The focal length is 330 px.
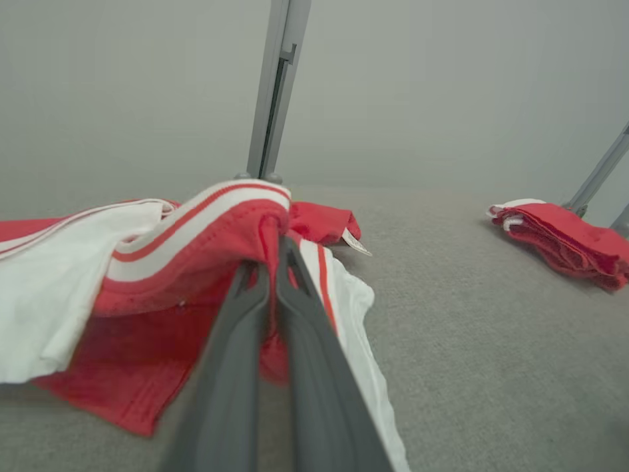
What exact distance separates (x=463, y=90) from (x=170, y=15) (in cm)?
63.8

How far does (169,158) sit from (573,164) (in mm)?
1157

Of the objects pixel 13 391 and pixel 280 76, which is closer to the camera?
pixel 13 391

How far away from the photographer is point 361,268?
0.301 metres

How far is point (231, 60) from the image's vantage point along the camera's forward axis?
560 mm

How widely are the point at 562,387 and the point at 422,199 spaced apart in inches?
11.15

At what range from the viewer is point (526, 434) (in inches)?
8.33

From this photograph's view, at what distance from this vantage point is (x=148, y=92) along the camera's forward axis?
539mm

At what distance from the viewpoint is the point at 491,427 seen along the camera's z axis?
20.9 centimetres

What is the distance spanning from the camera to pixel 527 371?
0.253m

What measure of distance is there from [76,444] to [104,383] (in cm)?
2.9

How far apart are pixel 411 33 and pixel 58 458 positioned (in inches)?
30.71

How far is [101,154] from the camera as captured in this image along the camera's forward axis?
1.871ft

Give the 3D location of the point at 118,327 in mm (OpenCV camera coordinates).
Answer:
(-117, 55, 186)

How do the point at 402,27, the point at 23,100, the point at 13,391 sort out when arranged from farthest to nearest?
the point at 402,27, the point at 23,100, the point at 13,391

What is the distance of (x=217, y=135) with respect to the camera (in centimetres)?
63.1

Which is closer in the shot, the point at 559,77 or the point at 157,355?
the point at 157,355

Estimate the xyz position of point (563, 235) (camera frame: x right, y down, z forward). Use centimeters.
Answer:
(26.9, -0.1, 37.3)

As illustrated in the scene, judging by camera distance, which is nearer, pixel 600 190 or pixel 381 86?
pixel 381 86

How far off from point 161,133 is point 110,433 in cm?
56.3

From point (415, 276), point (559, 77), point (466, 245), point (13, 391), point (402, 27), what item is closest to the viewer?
point (13, 391)

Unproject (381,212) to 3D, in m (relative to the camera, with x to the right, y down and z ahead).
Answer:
(0.081, -0.029, 0.408)

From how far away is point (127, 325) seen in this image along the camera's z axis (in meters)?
0.188
